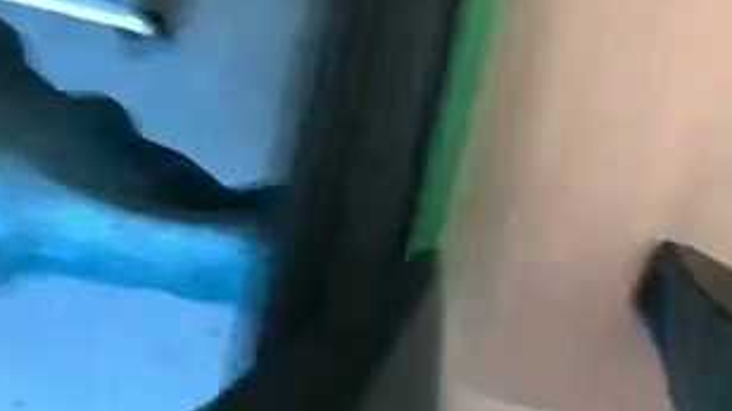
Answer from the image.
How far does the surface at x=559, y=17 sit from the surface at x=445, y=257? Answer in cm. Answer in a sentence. A straight line from the surface at x=445, y=257 to the surface at x=559, y=17 would be 3.6 centimetres long.
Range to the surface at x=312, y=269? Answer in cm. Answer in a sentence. From the lens, the surface at x=312, y=269 is about 9.3 centimetres away.
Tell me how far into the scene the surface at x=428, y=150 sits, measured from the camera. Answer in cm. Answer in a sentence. The distance between the lens and the surface at x=428, y=150 is 9.6 centimetres.
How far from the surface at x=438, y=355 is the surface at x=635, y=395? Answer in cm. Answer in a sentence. The distance separating the surface at x=635, y=395 and the surface at x=438, y=355 is roughly 2.8 centimetres.
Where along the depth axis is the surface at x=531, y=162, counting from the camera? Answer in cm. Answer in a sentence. The picture puts the surface at x=531, y=162 at a depth of 10.0 centimetres.
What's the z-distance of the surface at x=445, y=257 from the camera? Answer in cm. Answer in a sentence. From the lens, the surface at x=445, y=257 is about 9.9 centimetres away.
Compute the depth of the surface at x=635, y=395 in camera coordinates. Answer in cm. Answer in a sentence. The distance from the camera to the surface at x=635, y=395 is 10.1 centimetres.
